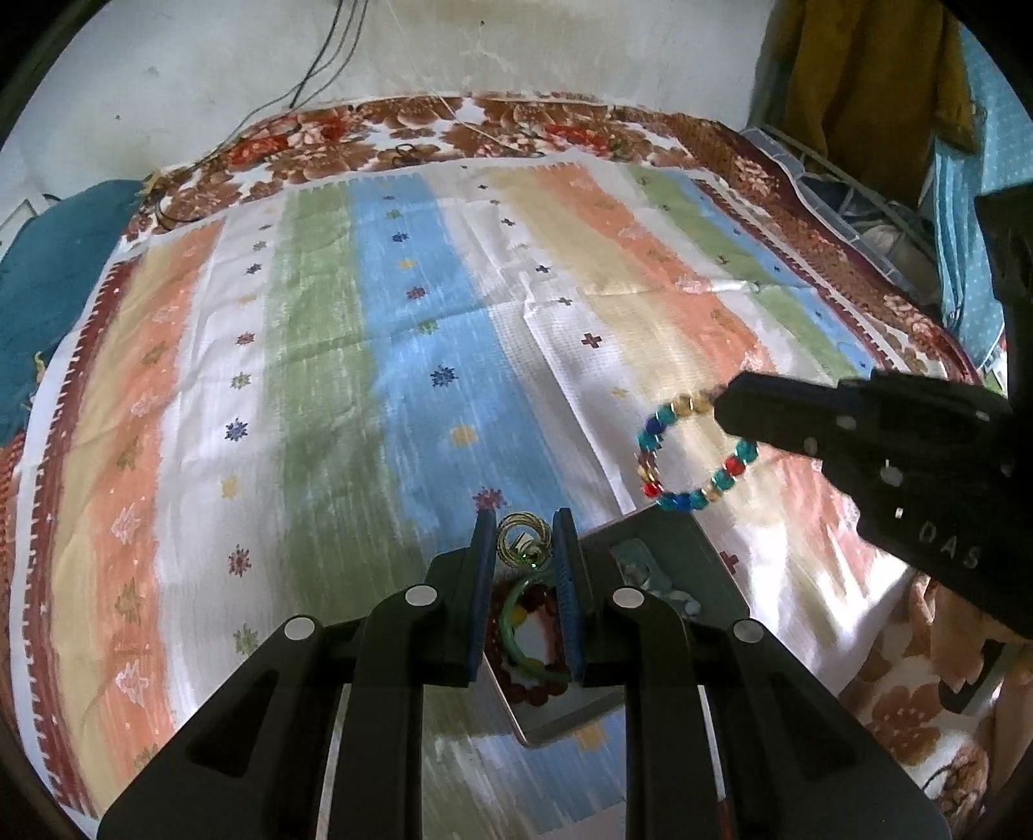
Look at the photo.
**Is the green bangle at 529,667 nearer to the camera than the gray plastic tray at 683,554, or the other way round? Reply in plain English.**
The gray plastic tray at 683,554 and the green bangle at 529,667 differ in depth, and the closer of them is the green bangle.

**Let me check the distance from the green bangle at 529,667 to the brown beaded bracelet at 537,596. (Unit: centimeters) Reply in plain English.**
The direct distance between the green bangle at 529,667 and the brown beaded bracelet at 537,596 works out to 5.2 cm.

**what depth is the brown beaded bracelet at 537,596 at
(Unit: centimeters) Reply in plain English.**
From the lens, the brown beaded bracelet at 537,596 is about 23.9 cm away.

